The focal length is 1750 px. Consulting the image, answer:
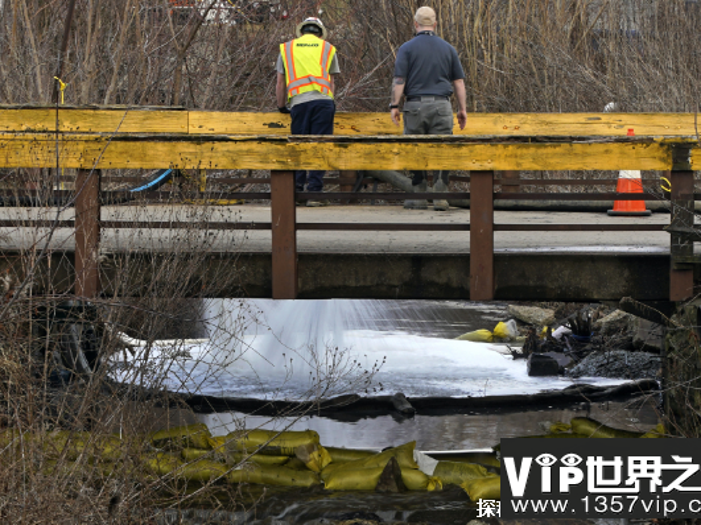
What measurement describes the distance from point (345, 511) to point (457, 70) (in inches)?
178

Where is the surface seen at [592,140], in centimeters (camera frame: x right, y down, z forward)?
(159, -80, 1150)

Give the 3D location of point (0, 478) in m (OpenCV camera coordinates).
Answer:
(-1.72, 1.06, 8.60)

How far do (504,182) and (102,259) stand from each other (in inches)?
298

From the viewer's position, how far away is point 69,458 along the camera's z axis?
11.4 meters

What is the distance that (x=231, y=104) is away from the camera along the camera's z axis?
99.0 ft

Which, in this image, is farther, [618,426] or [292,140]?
[618,426]

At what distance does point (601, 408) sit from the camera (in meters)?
18.3

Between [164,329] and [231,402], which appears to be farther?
[231,402]

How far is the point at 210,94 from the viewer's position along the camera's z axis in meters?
28.5

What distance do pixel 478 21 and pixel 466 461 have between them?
19.3 metres

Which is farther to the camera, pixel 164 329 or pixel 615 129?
pixel 615 129

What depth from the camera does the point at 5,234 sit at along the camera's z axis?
1180 centimetres

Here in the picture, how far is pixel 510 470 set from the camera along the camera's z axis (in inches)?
372

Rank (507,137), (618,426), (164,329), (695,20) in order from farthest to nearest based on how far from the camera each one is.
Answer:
(695,20) → (618,426) → (164,329) → (507,137)

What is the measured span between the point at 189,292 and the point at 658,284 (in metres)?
3.30

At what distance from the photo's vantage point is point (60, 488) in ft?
29.6

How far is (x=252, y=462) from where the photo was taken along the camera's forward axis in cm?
1287

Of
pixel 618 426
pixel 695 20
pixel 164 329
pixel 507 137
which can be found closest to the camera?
pixel 507 137

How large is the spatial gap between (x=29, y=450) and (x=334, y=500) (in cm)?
394

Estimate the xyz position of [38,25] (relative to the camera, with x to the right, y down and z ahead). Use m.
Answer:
(-4.71, -3.59, 26.40)

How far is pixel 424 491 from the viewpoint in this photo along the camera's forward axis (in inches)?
523

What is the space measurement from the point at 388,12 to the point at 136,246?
936 inches
